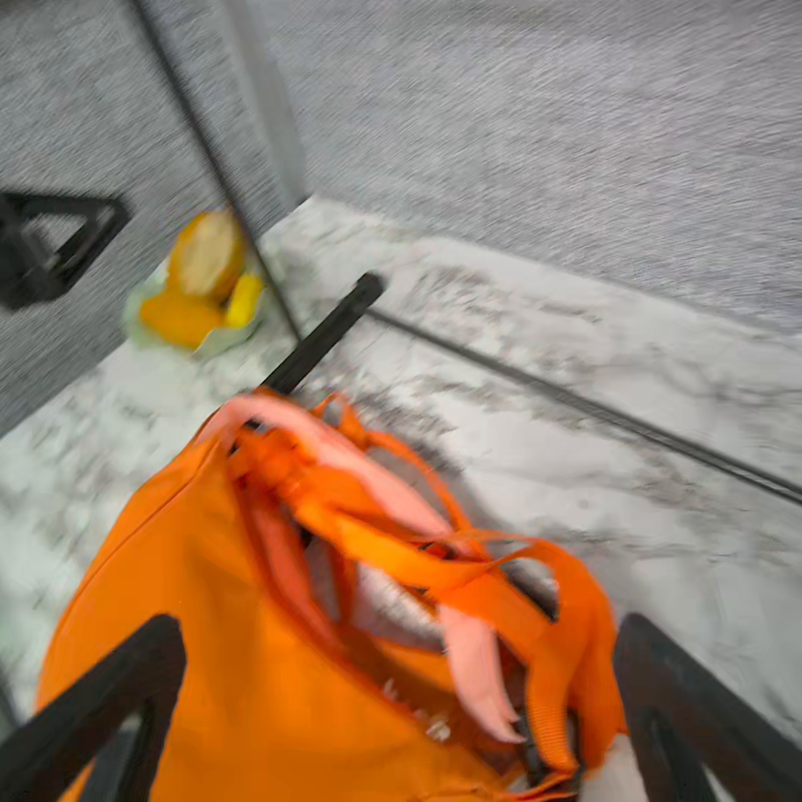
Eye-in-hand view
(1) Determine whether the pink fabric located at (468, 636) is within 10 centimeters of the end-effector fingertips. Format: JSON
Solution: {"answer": false}
